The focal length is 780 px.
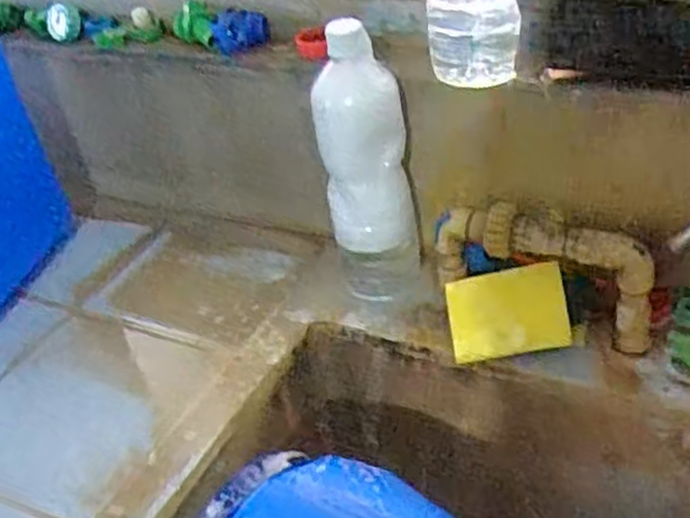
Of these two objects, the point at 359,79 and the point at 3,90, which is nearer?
the point at 359,79

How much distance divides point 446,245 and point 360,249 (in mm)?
85

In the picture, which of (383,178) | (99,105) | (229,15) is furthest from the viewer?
(99,105)

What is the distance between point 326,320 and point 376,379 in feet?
0.239

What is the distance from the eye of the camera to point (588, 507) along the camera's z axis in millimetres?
730

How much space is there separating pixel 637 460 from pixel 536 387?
114 millimetres

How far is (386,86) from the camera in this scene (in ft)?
2.137

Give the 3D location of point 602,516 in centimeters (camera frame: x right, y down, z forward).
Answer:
(24.4, 24.4, 72.6)

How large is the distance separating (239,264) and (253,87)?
7.12 inches

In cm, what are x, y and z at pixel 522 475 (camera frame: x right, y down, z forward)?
(17.1, 20.9, 74.6)

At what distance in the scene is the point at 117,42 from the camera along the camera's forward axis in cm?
82.5

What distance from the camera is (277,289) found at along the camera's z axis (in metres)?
0.793

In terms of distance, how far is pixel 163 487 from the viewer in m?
0.622

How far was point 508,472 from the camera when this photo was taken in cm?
75.3

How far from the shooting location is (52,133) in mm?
952

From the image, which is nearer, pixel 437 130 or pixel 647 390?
pixel 647 390

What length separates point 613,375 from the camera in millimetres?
645

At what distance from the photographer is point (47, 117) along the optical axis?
950mm

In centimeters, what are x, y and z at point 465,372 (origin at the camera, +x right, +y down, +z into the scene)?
(10.7, 10.0, 68.6)

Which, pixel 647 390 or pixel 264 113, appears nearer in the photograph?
pixel 647 390

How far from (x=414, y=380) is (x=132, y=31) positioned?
45.6 cm

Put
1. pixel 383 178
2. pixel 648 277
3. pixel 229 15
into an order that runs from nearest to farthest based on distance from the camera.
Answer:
pixel 648 277 < pixel 383 178 < pixel 229 15

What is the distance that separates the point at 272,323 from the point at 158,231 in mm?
214
